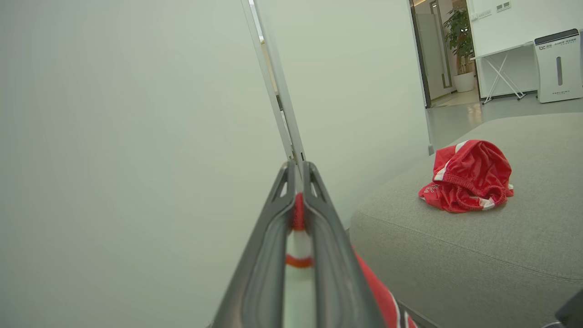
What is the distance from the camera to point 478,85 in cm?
331.6

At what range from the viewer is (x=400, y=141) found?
3.961 ft

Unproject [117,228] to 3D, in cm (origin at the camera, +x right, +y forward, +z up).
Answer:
(-46.7, 58.3, -19.2)

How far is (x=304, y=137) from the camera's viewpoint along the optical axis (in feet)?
2.921

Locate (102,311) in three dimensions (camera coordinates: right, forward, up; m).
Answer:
(-0.507, 0.565, -0.416)

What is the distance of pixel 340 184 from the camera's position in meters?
0.995

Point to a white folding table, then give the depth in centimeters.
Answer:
(501, 68), 300.1 centimeters

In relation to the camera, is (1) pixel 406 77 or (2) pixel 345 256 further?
(1) pixel 406 77

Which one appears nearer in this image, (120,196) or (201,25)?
(120,196)

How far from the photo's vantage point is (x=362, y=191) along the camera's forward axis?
1.067 m

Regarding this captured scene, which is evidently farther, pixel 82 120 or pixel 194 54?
pixel 194 54

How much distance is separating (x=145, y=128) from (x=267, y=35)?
0.514 metres

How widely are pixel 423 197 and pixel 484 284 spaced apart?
21.8cm

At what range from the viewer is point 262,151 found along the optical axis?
80.5 cm

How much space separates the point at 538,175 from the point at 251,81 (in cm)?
83.7

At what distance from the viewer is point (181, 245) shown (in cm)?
66.8

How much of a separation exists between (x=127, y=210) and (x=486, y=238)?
2.748 feet

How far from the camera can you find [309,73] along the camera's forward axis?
89.2cm
